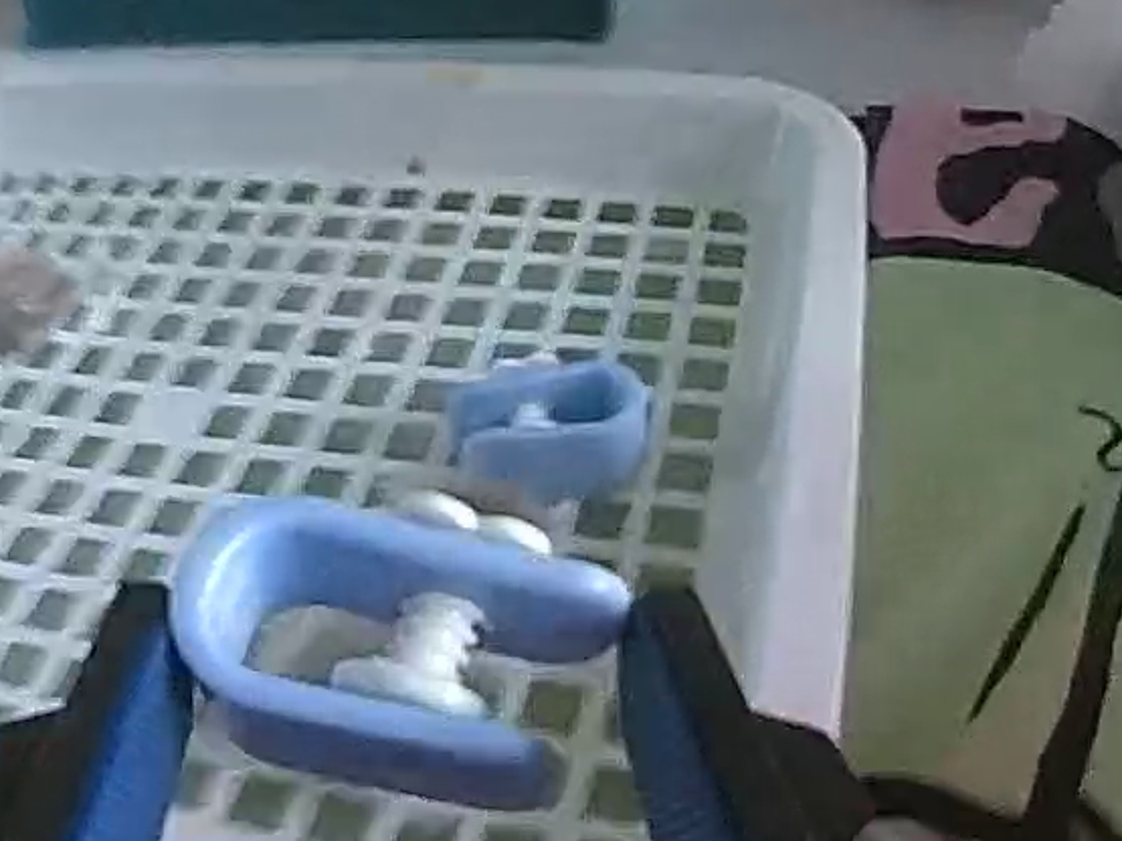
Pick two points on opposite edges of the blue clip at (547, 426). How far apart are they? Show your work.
Physical size: about 3.0 cm
Edge pixels: (546, 360), (550, 499)
Apparent size = sqrt((550 - 546)^2 + (499 - 360)^2) = 139 px
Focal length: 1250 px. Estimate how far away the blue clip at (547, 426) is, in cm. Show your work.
Distance from the camera = focal length * physical size / apparent size = 1250 * 3.0 / 139 = 27.0 cm
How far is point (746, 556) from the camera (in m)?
0.230
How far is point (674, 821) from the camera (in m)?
0.090
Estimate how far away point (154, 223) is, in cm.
36.9
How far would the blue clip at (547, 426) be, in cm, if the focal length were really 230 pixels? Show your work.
Distance from the camera = focal length * physical size / apparent size = 230 * 3.0 / 139 = 5.0 cm
